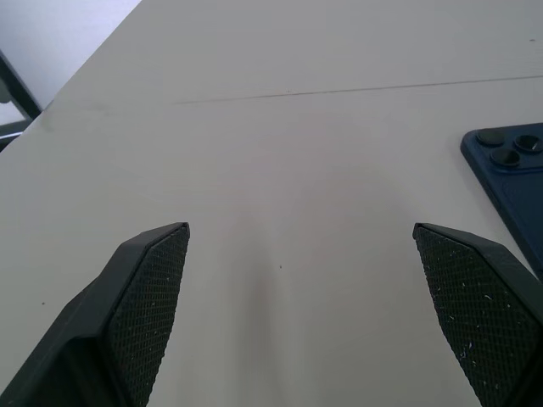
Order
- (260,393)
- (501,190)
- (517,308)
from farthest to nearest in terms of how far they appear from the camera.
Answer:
(501,190)
(260,393)
(517,308)

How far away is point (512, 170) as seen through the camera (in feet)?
0.615

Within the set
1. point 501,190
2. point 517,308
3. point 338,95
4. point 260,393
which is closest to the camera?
point 517,308

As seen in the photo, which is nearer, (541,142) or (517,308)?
(517,308)

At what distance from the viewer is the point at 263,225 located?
187 millimetres

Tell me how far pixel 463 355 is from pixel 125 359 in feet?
0.239

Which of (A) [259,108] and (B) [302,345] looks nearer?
(B) [302,345]

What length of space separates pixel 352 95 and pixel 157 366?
25.5 cm

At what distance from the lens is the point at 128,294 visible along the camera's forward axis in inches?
2.44

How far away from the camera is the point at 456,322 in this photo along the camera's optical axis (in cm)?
7.9

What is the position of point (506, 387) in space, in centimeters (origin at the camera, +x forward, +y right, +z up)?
(6.2, 4.4, -3.4)

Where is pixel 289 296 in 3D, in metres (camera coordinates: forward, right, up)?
(0.157, 0.009, -0.043)

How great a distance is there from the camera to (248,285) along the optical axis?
0.163 meters

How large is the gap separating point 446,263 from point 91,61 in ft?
1.535

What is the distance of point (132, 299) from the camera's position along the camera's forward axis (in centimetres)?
6.3

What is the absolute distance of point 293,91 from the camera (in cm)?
29.1

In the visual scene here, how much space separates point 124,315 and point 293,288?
108 mm

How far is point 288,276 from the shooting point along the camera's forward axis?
16.4cm

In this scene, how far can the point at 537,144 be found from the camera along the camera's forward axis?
0.652 ft

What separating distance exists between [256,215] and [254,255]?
27 mm

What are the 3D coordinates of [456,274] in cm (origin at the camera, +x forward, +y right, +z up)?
(7.9, 4.4, -1.7)

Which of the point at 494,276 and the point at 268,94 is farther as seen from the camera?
the point at 268,94
